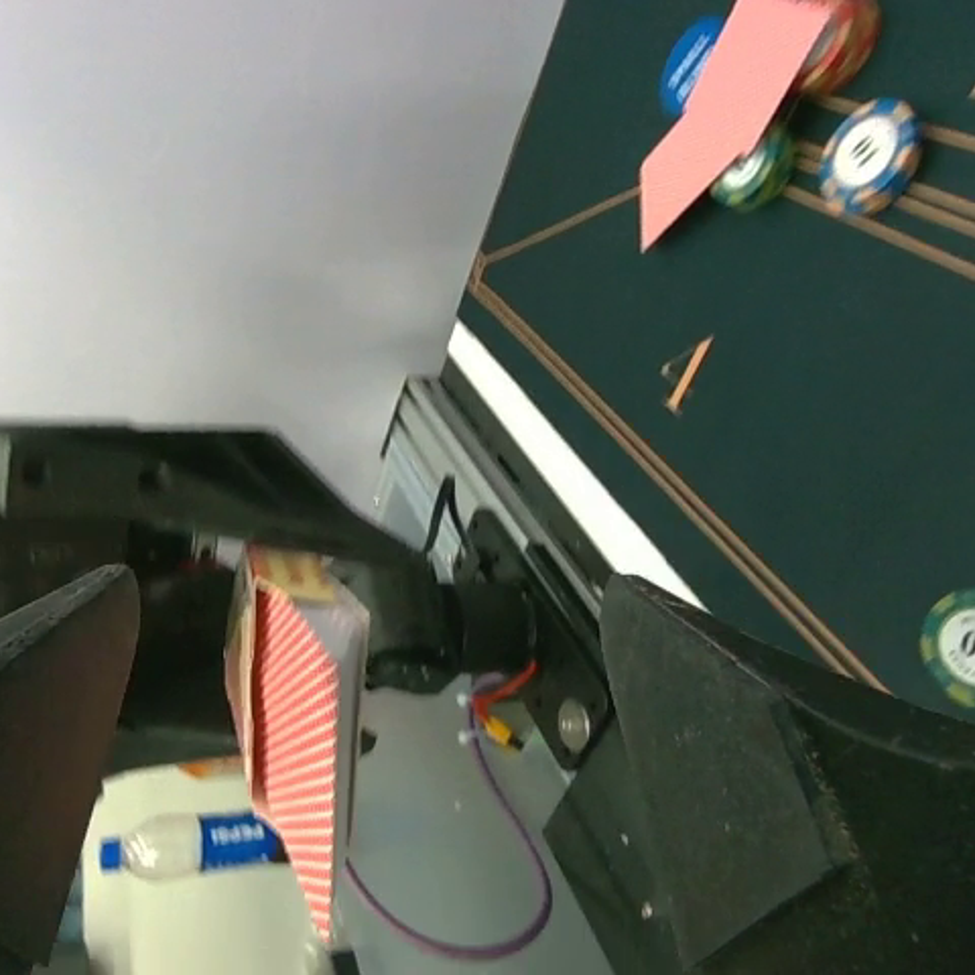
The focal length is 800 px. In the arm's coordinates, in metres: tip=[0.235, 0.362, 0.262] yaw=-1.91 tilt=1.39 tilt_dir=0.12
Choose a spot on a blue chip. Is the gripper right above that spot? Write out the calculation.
Blue chip: pixel (874, 147)
Going straight down, the gripper lands: right of the picture
Gap right in the picture ≈ -0.047 m
Gap up in the picture ≈ 0.190 m
Picture right, in the arm's axes = (cos(yaw), sin(yaw)) = (cos(-1.91), sin(-1.91)) = (-0.333, -0.943)
Picture up, in the arm's axes = (-sin(yaw), cos(yaw)) = (0.943, -0.333)
Move = gap right * picture right + gap up * picture up = -0.047 * (-0.333, -0.943) + 0.190 * (0.943, -0.333) = (0.195, -0.019) m
Goal = tip + move = (0.235, 0.362) + (0.195, -0.019) = (0.430, 0.343) m
Distance to move = sqrt(0.195^2 + (-0.019)^2) = 0.196 m
Lined up (within 0.02 m)? 0.196 >= 0.02, so no
